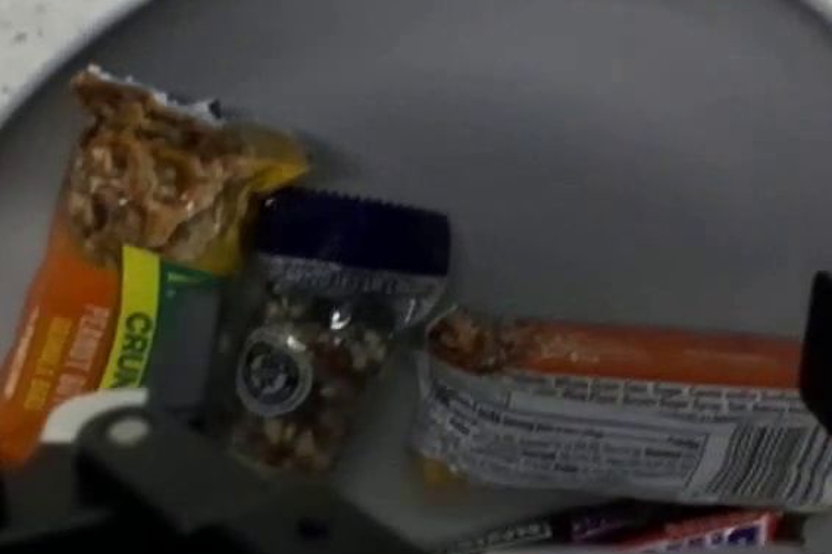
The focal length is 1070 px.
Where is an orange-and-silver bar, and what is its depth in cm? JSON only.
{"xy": [628, 418], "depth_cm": 24.9}
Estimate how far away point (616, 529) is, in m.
0.279
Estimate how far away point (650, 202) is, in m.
0.256
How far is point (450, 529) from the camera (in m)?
0.291
